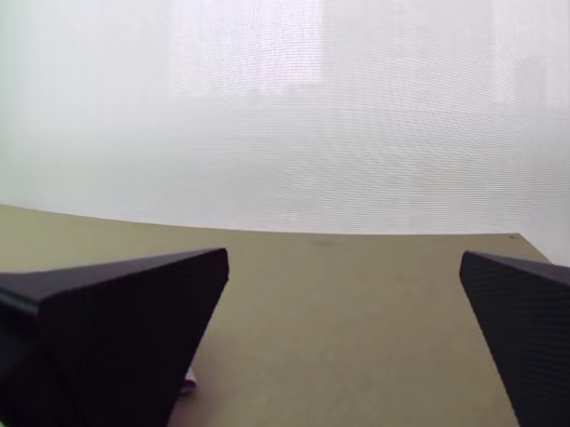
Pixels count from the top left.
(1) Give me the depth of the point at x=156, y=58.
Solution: Around 58 centimeters.
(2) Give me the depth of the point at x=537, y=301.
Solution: Around 6 centimeters.
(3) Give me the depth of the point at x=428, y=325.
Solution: Around 33 centimeters.
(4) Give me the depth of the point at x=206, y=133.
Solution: Around 60 centimeters.
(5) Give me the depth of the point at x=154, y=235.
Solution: Around 58 centimeters.
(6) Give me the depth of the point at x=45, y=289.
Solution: Around 5 centimeters.
